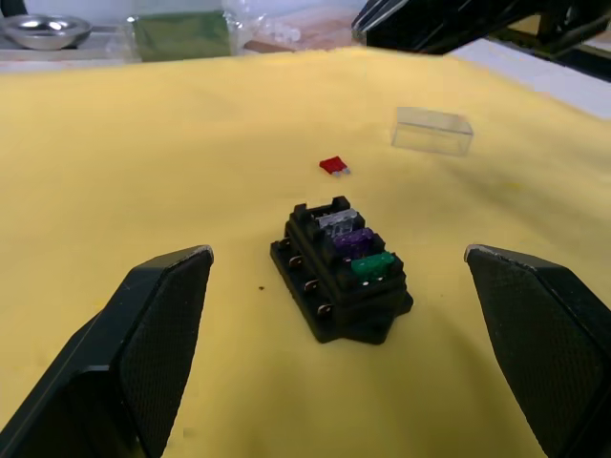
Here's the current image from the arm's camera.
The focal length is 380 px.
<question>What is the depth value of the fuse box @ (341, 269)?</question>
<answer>~0.17 m</answer>
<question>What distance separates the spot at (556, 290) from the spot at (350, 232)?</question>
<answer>~0.12 m</answer>
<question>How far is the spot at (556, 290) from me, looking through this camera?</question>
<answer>~0.07 m</answer>
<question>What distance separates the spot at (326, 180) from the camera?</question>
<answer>~0.27 m</answer>
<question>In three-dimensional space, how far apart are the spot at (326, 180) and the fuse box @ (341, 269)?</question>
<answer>~0.12 m</answer>
